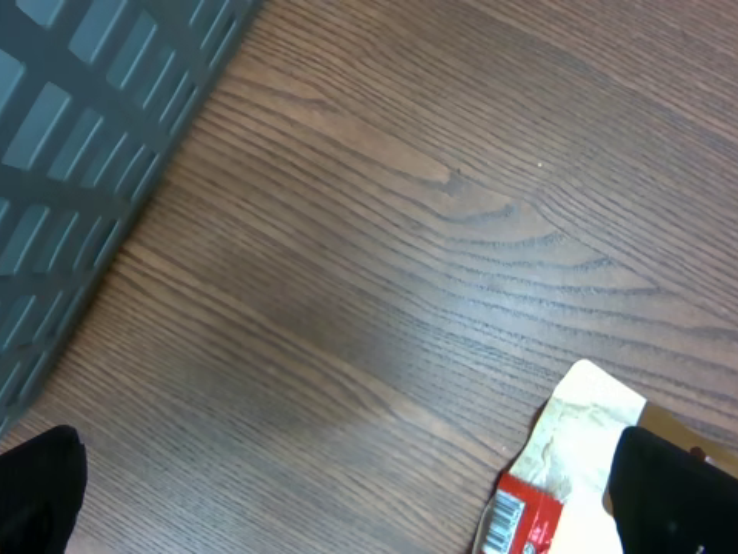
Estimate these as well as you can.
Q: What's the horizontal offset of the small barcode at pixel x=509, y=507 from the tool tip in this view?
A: Maybe 0.09 m right.
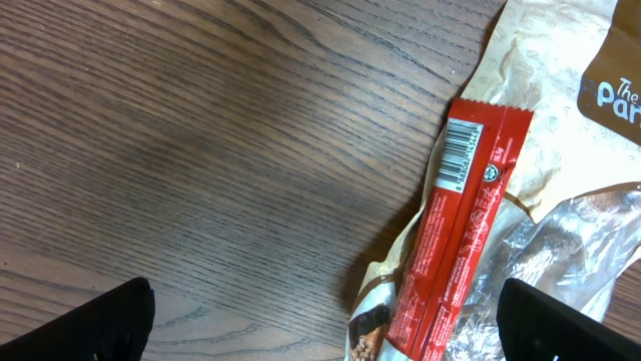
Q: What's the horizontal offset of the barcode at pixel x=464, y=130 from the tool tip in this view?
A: Maybe 0.07 m right.
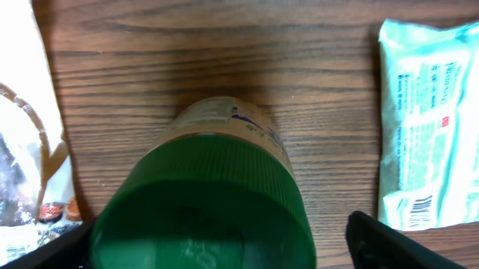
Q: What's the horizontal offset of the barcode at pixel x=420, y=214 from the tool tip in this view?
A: Maybe 0.11 m right.
